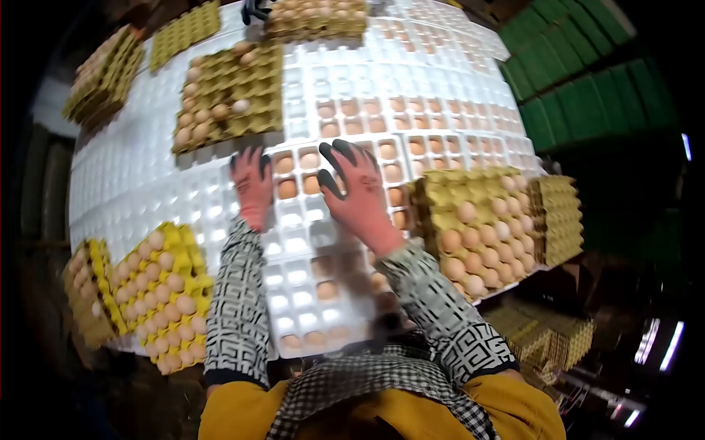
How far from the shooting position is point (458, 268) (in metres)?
0.38

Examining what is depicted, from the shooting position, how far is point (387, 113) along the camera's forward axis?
1.667ft

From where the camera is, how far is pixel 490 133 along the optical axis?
1.859 ft

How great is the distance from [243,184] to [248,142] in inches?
5.33

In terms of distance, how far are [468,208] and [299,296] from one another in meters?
0.43

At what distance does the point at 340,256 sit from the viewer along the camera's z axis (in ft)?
1.62

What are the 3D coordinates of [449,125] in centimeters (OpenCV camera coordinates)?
(26.4, -28.0, 54.1)

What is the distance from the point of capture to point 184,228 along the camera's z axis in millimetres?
391

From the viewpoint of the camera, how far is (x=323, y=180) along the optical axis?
0.31 meters

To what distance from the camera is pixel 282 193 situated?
18.98 inches

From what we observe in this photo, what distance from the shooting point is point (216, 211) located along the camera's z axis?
0.43 meters

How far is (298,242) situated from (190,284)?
0.25 metres

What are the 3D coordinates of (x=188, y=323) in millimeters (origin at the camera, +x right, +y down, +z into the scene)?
(-337, 197, 330)

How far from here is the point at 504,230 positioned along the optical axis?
0.41 m

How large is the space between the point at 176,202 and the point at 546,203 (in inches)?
41.51

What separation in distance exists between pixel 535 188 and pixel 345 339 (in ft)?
2.35

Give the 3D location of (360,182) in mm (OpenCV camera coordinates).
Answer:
(6, -56, 281)

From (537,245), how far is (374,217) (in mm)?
647
